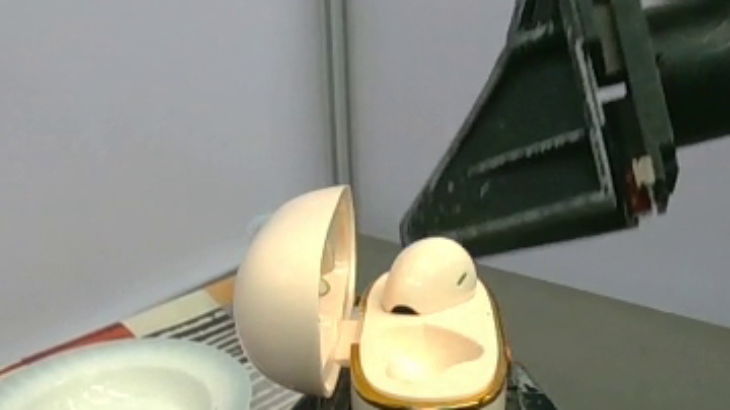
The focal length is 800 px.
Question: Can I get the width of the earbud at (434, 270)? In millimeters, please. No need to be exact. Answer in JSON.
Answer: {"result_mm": 14}

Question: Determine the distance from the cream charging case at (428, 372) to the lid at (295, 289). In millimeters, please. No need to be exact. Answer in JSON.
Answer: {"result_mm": 22}

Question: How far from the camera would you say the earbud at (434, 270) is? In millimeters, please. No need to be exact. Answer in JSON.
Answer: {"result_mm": 128}

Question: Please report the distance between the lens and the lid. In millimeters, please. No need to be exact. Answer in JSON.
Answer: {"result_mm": 106}

